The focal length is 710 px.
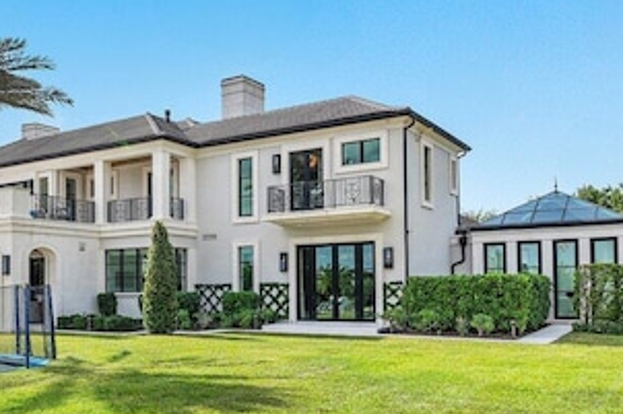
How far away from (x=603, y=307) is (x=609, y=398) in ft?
38.3

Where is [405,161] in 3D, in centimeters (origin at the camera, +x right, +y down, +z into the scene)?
(265, -133, 2163)

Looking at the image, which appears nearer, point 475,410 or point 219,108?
point 475,410

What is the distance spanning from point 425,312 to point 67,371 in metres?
10.4

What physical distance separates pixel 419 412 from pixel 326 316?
1503 cm

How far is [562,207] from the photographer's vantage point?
940 inches

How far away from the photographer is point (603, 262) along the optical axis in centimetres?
2165

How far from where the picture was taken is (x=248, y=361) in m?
12.6

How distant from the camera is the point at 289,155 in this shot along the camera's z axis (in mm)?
23254

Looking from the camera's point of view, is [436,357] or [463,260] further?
[463,260]

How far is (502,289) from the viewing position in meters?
18.6

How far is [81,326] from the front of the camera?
70.9 ft

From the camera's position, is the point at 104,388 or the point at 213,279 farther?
the point at 213,279

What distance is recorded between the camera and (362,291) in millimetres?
22340

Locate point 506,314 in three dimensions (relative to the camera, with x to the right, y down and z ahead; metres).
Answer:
(4.62, 2.61, 18.36)

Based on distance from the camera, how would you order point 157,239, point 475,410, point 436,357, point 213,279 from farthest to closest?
1. point 213,279
2. point 157,239
3. point 436,357
4. point 475,410

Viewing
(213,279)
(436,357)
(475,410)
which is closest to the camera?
(475,410)

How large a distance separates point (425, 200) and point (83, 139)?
13.5 m

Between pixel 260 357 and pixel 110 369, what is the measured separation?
296 cm

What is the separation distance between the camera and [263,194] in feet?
77.7

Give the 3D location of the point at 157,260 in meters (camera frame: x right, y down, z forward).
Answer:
(-4.49, 1.57, 20.31)

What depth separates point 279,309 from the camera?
23.3 meters

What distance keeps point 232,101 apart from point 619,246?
45.6 feet
